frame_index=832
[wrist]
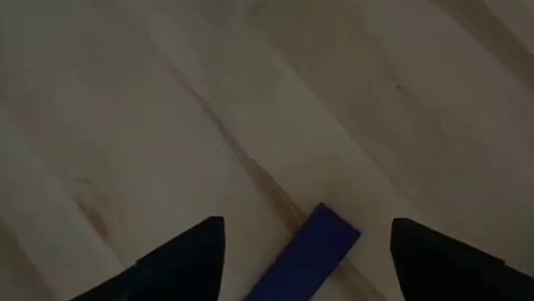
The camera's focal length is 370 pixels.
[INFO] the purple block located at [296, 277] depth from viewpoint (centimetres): 18
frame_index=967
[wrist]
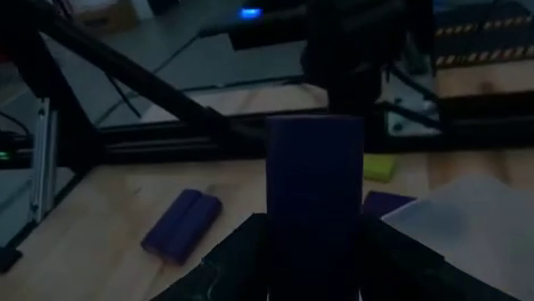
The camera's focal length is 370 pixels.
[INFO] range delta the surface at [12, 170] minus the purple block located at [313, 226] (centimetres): 50
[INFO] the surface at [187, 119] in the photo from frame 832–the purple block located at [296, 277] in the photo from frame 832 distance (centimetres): 10
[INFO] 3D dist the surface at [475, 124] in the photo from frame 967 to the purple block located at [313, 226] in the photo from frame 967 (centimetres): 33
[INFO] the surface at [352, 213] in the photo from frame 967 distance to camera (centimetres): 9
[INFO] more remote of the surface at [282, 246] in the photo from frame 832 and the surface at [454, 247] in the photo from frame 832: surface at [282, 246] in the photo from frame 832
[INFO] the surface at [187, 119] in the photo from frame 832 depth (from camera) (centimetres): 20
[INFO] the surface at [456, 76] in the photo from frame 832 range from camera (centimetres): 18
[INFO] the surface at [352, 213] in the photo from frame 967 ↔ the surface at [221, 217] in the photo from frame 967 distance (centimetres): 28
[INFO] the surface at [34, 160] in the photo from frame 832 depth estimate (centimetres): 22
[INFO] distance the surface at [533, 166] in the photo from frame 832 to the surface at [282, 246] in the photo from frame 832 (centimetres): 13
